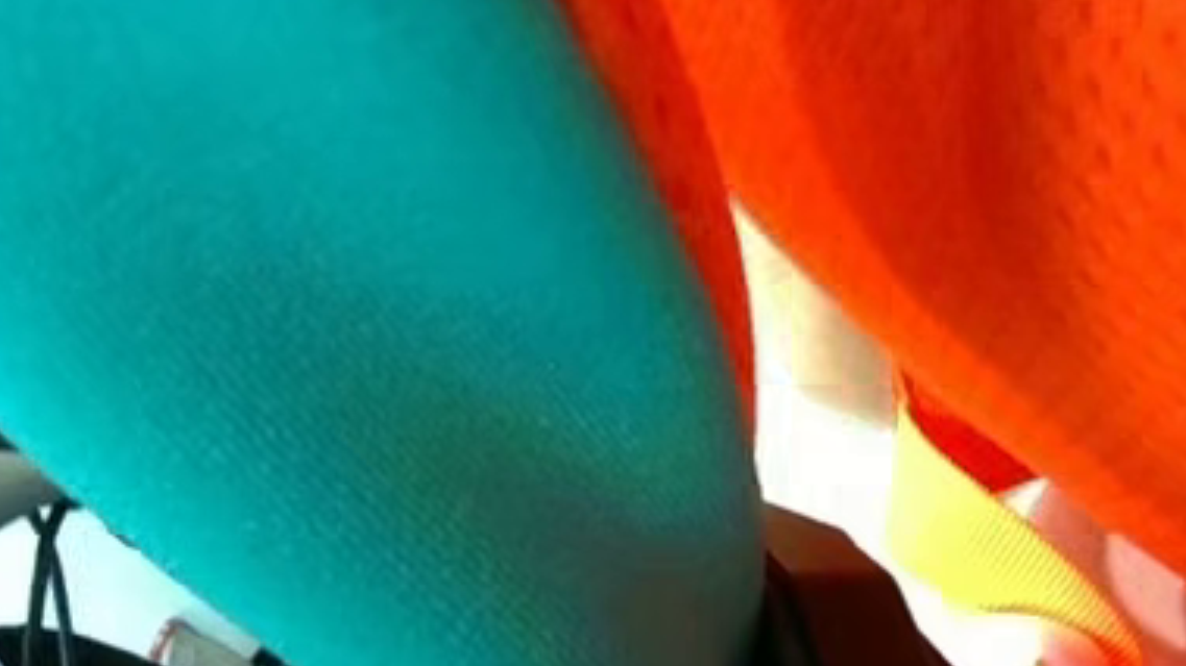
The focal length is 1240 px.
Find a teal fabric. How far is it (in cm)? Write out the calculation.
Location: (323, 314)
Opposite edges: (85, 504), (584, 71)
Span in the image = √((584 - 85)² + (504 - 71)²) = 661 px
Actual span ≈ 2.9 cm
Depth = focal length · actual span / span in the image = 1240 · 2.9 / 661 = 5.4 cm
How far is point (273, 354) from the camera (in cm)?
5.4
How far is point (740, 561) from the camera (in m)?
0.066
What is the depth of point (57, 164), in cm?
5.2
